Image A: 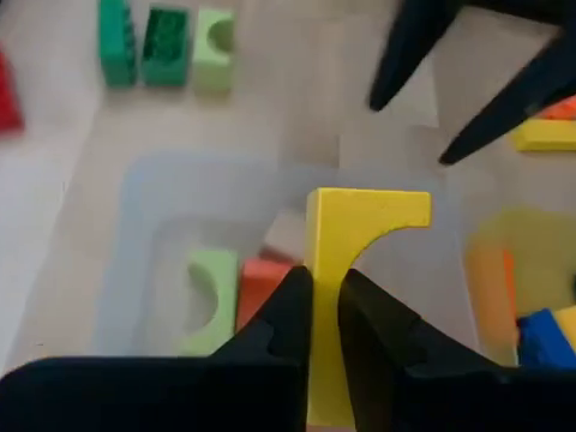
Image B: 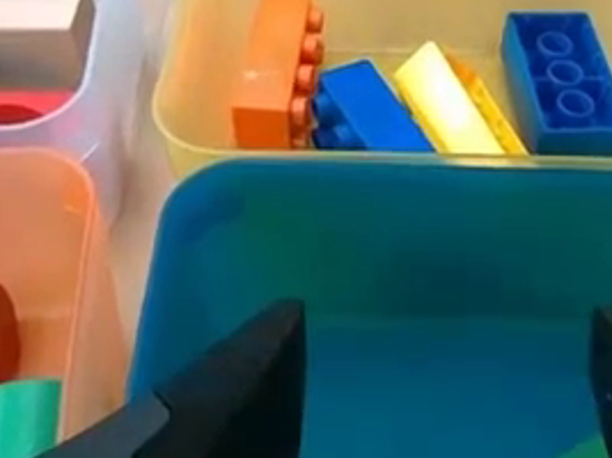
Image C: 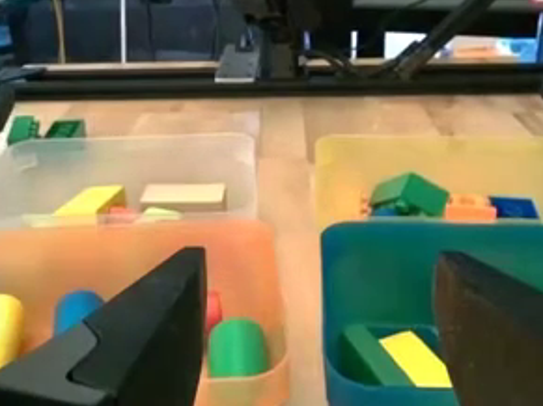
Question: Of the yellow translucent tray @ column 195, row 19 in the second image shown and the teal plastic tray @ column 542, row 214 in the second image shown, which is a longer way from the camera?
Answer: the yellow translucent tray

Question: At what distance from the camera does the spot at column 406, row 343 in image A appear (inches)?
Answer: 2.5 in

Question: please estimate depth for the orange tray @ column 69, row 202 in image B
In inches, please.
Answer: 7.7 in

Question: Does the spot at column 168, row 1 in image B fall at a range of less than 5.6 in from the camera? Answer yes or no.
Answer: no

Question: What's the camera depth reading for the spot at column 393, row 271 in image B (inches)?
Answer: 8.3 in

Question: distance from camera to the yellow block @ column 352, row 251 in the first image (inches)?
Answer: 3.9 in

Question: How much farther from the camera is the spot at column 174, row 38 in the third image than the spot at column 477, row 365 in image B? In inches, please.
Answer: 42.6 in

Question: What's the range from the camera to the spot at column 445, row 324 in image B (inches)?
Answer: 8.9 in

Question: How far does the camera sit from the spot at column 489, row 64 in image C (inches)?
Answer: 30.6 in

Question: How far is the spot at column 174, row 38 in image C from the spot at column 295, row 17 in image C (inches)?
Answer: 25.7 in

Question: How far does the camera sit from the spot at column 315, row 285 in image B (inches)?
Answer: 8.5 in

